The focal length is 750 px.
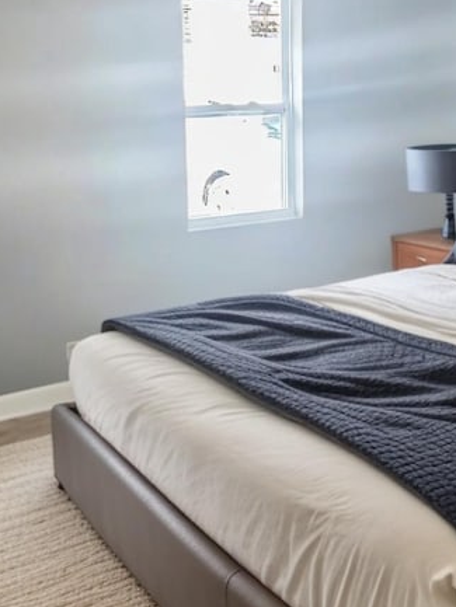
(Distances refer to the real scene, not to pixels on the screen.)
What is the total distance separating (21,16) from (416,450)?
254 centimetres

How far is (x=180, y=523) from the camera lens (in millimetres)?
1963

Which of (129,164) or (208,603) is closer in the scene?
(208,603)

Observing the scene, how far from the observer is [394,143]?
4492 millimetres

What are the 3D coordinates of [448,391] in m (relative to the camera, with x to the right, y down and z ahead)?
(0.56, 0.22, 2.00)

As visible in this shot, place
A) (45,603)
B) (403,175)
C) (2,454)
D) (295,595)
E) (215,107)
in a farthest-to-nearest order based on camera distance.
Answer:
1. (403,175)
2. (215,107)
3. (2,454)
4. (45,603)
5. (295,595)

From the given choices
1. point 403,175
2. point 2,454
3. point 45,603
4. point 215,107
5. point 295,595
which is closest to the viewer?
point 295,595

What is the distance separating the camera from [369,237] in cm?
455

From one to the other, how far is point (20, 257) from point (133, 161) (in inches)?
28.5

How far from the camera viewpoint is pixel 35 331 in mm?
3485

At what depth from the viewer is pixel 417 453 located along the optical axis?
5.43ft

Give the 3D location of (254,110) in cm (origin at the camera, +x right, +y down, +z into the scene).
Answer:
(15, -106, 402)

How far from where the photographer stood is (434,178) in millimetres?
3944

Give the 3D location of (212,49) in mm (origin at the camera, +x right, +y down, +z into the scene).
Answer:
(-80, -1350, 3858)

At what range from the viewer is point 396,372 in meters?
2.14

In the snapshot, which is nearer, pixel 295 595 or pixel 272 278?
pixel 295 595

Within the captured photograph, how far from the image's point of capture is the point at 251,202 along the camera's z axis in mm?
4163

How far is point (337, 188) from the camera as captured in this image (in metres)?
4.33

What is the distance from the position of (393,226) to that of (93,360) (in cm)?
265

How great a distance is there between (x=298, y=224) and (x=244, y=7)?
48.5 inches

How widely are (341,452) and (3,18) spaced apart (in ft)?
7.99

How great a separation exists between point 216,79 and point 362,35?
3.17 ft

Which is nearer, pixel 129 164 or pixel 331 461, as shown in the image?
pixel 331 461
